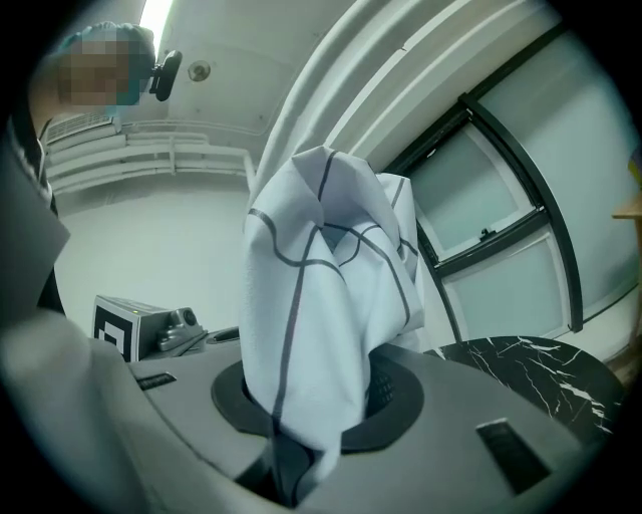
the camera and the point at 204,179 more than 2.6 feet apart? (Y/N) Answer: Y
Estimate how far from the lens the point at 194,212 is. In feet, please. Answer: 4.2
Tell me the distance from the viewpoint to the point at 227,193. In feet, please. Answer: 5.2
What's the distance to the point at 449,278 from the camera position, in feet? Answer: 2.9
